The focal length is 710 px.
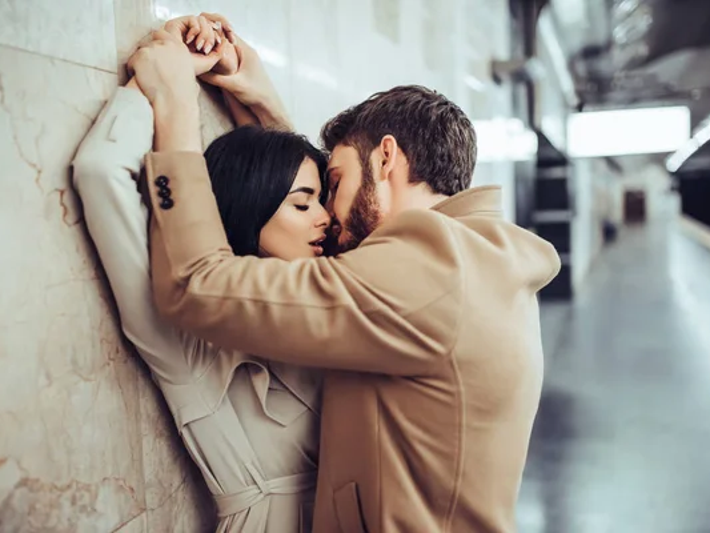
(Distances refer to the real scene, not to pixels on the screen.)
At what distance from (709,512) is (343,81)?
2.57m

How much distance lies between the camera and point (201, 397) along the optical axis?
1.34m

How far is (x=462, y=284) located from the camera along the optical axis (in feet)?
3.81

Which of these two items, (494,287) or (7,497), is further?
(494,287)

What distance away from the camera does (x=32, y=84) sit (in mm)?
1074

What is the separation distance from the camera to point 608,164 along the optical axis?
26895 millimetres

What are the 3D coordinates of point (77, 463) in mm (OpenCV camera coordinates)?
(-451, 320, 1168)

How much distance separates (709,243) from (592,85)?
10035 mm

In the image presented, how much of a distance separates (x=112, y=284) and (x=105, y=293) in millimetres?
41

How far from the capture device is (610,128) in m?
13.4

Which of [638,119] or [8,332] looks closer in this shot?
[8,332]

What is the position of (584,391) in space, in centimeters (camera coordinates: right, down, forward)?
(170, 93, 528)

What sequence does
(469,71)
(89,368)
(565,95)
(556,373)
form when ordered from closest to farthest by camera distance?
(89,368) < (469,71) < (556,373) < (565,95)

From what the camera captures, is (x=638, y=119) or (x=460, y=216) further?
(x=638, y=119)

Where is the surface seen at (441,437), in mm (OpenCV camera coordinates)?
(152, 300, 1248)

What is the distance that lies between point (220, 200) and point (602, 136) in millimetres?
13286

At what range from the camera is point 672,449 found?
404 centimetres

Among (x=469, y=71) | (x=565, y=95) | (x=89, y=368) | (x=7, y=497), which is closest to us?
(x=7, y=497)

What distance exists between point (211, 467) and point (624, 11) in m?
8.28

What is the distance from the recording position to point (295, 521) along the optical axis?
140cm

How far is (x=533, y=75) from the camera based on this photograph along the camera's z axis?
5659mm

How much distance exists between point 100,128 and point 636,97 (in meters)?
15.6

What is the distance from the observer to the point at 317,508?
4.33 feet
